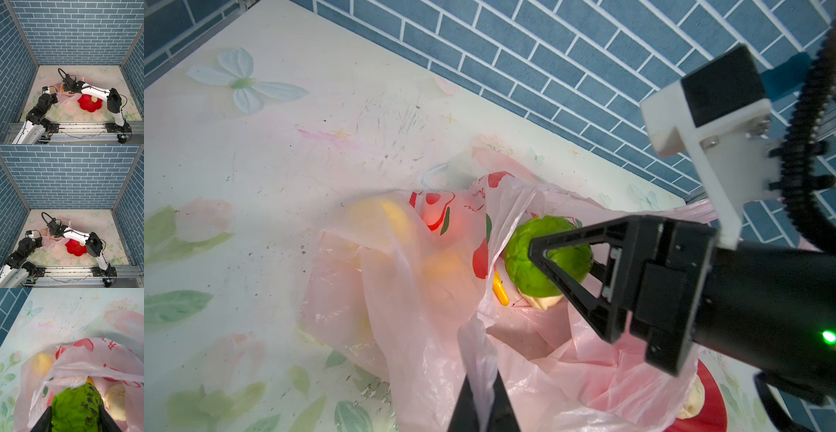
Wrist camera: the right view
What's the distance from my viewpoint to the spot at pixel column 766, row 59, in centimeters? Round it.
50 centimeters
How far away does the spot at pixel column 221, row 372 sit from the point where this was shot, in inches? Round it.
8 inches
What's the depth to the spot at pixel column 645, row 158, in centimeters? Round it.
70 centimeters
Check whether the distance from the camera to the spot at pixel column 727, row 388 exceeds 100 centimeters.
no
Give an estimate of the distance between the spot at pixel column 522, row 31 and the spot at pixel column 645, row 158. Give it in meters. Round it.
0.49 meters
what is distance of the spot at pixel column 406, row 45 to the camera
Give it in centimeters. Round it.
50 centimeters
